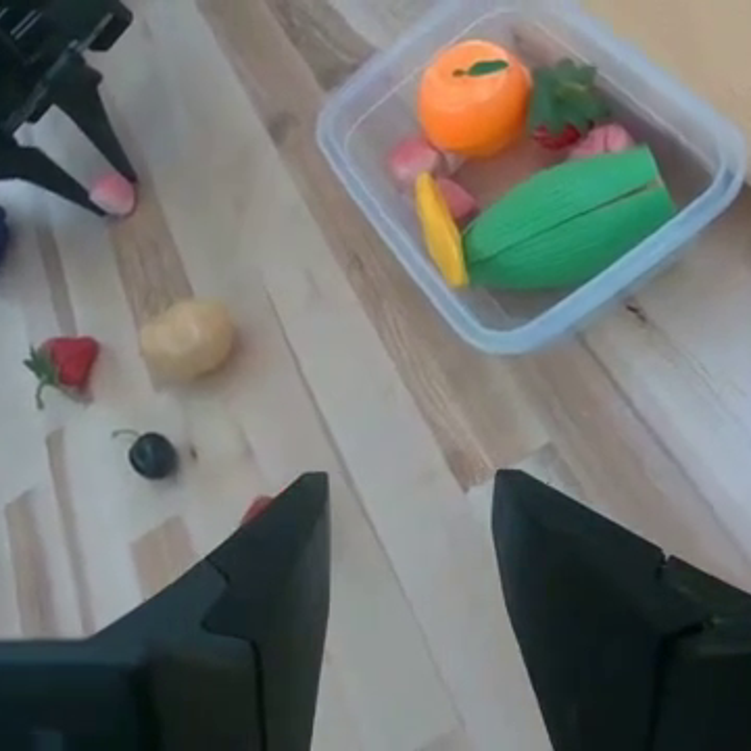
The gap between the jaw tips and the red toy strawberry at (566, 111) is about 10 inches.
